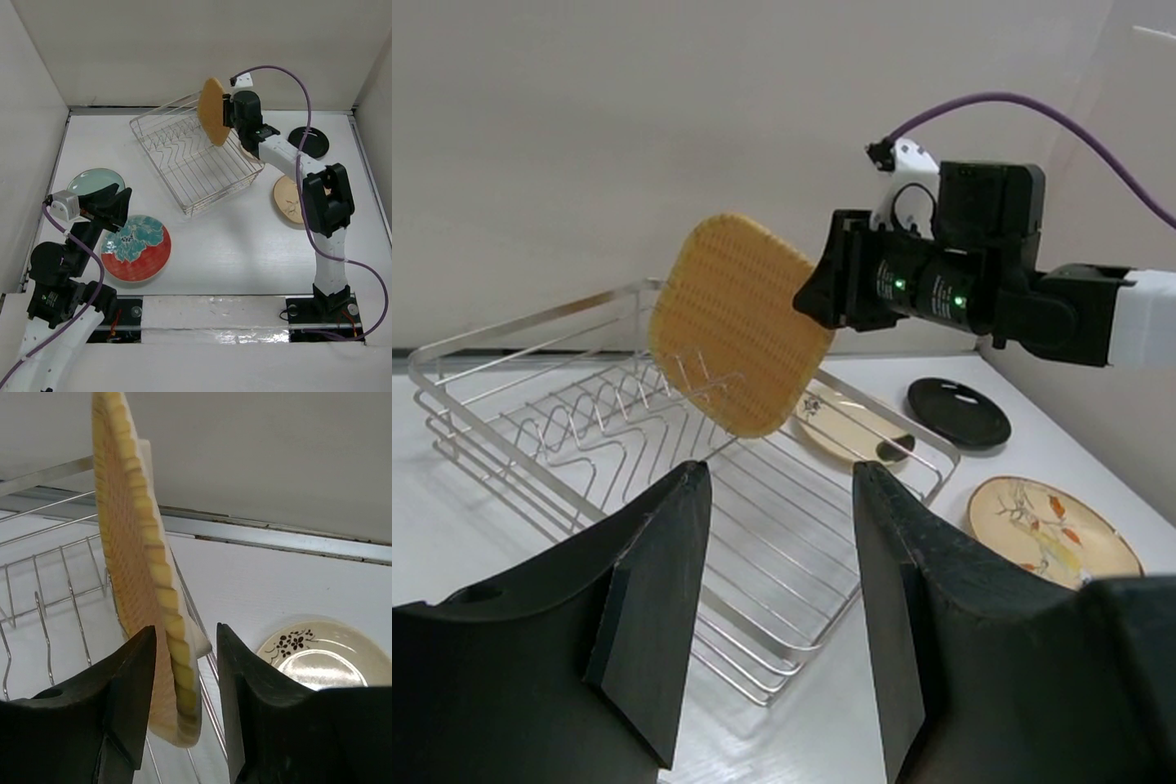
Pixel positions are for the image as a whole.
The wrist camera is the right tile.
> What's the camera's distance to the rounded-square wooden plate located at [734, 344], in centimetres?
63.7
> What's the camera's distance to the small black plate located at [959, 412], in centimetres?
86.6
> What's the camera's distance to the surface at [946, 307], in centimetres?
44.8
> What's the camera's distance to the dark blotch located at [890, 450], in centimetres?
76.0
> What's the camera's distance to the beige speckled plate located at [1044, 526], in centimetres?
70.8
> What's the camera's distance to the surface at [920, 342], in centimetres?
103.4
